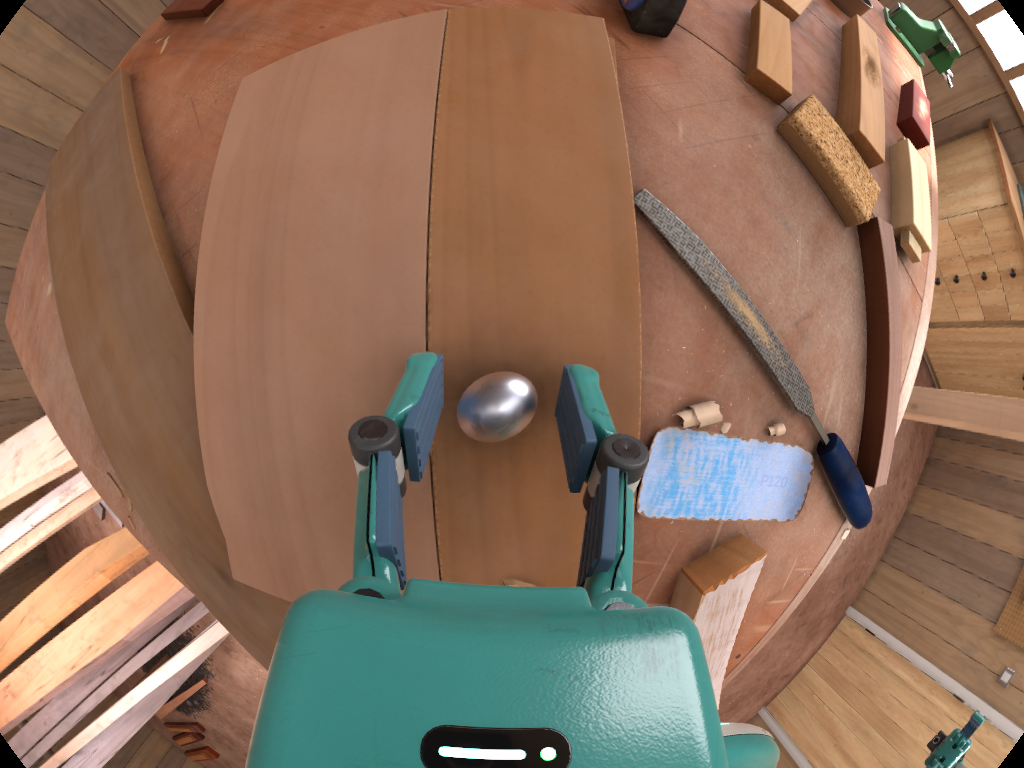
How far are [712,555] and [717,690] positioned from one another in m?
0.14

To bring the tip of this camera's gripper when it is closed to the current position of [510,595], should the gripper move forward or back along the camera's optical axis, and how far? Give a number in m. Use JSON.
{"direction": "back", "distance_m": 0.080}

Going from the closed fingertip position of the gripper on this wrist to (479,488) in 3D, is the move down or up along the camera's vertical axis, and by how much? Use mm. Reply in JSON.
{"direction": "down", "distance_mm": 40}

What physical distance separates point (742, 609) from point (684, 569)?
0.187ft

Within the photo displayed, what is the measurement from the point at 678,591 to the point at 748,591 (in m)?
0.05

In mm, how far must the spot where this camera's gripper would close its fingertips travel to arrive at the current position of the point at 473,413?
11

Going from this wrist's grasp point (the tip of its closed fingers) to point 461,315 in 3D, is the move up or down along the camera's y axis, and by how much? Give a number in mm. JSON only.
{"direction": "up", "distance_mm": 37}

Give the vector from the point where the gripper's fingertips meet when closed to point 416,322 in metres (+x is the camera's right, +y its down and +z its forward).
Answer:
(-0.037, -0.035, 0.021)

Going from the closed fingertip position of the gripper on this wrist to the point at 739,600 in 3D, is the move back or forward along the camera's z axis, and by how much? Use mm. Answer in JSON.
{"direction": "forward", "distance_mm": 58}

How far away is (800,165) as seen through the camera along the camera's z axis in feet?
0.69

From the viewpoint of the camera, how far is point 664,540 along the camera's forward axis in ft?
0.73

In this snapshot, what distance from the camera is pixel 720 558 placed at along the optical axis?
0.701 ft

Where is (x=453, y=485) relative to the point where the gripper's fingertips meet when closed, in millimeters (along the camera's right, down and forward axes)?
(-22, 38, 28)

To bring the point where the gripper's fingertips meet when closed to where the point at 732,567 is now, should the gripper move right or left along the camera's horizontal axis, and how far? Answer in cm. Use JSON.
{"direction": "right", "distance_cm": 15.2}

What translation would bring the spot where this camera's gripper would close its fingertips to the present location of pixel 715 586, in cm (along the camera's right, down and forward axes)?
(13.6, 12.4, 5.6)

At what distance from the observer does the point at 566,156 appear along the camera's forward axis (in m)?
0.16

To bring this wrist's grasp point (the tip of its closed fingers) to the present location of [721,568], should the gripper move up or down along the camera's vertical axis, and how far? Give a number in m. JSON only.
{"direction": "down", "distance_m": 0.117}

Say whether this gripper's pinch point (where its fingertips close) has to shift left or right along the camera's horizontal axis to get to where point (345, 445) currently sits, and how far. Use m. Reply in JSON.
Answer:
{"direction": "left", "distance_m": 0.073}

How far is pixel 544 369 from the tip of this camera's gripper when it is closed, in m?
0.04

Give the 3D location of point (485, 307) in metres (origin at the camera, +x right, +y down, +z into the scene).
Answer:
(-0.011, -0.033, 0.159)
